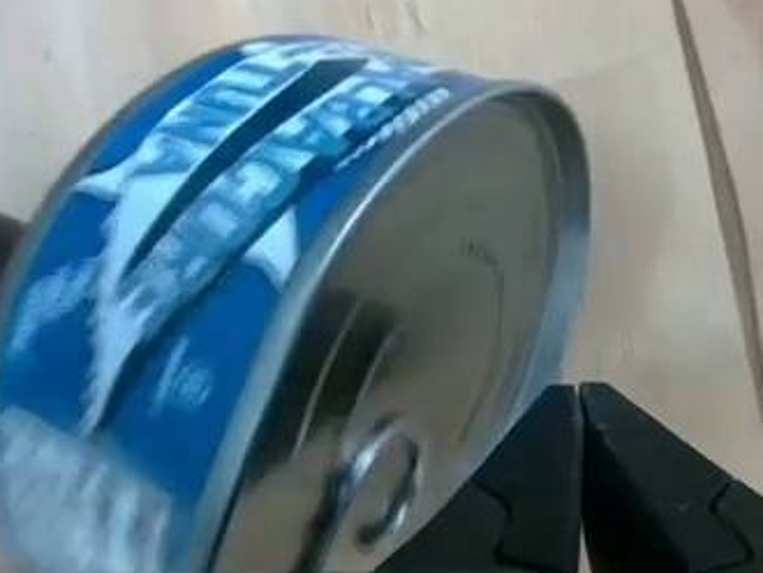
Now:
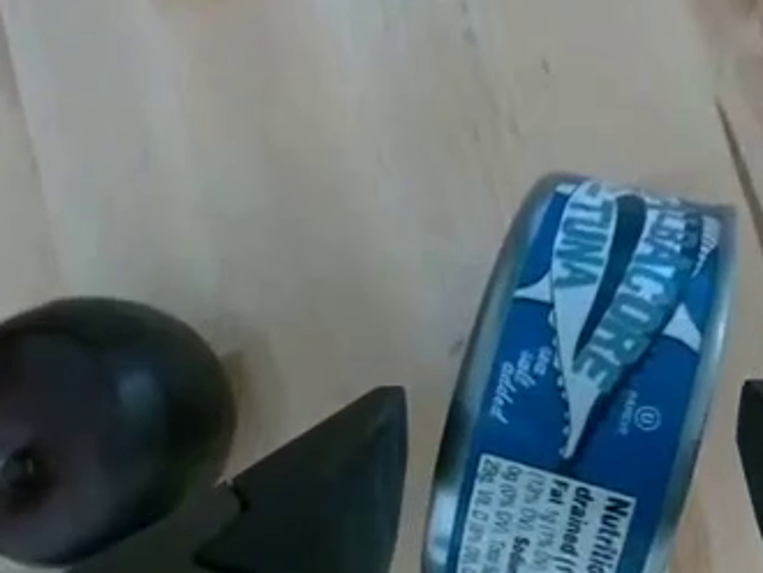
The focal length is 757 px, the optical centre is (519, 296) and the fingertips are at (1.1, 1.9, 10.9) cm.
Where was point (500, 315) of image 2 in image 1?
[54, 211]
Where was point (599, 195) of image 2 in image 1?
[299, 56]
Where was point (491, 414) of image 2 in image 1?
[11, 353]
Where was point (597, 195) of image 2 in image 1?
[295, 56]
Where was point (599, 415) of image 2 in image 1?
[133, 373]
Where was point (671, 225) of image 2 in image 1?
[366, 97]
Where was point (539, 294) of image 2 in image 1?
[108, 185]
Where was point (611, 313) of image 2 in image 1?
[188, 217]
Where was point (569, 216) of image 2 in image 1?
[223, 80]
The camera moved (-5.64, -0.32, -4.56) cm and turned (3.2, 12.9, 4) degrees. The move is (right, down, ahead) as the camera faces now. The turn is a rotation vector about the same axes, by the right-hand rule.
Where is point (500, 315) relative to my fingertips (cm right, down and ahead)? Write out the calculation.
In image 1: (54, 211)
Lens distortion: small
Corrected for the turn = (54, 211) rotated by (-3.2, -12.9, -4) degrees = (-226, 287)
Shift in x = -226 - 500 = -726 px
Pixels from centre = -226 - 519 = -745 px
Depth = (focal length * move right - pixels from centre * move ahead) / shift = (757 * (-5.64) - (-745) * (-4.56)) / (-726) = (-4269.48 - 3397.2) / (-726) = -7666.68 / (-726) = 10.6 cm
Right of the camera = (x - centre x) * depth / focal length = (500 - 519) * 10.6 / 757 = -0.3 cm
Down from the camera = (y - centre y) * depth / focal length = (315 - 296) * 10.6 / 757 = 0.3 cm
From the fingertips = (right, down, depth) - fingertips = (-0.3, 0.3, 10.6) - (1.1, 1.9, 10.9) = (-1.4, -1.6, -0.3) cm
Between the fingers? maybe
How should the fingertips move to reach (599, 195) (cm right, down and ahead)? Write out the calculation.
In image 1: (299, 56)
Lens distortion: small
Corrected for the turn = (299, 56) rotated by (-3.2, -12.9, -4) degrees = (86, 104)
Shift in x = 86 - 599 = -513 px
Pixels from centre = 86 - 519 = -433 px
Depth = (focal length * move right - pixels from centre * move ahead) / shift = (757 * (-5.64) - (-433) * (-4.56)) / (-513) = (-4269.48 - 1974.48) / (-513) = -6243.96 / (-513) = 12.2 cm
Right of the camera = (x - centre x) * depth / focal length = (599 - 519) * 12.2 / 757 = 1.3 cm
Down from the camera = (y - centre y) * depth / focal length = (195 - 296) * 12.2 / 757 = -1.6 cm
From the fingertips = (right, down, depth) - fingertips = (1.3, -1.6, 12.2) - (1.1, 1.9, 10.9) = (0.2, -3.5, 1.3) cm
Between the fingers? no
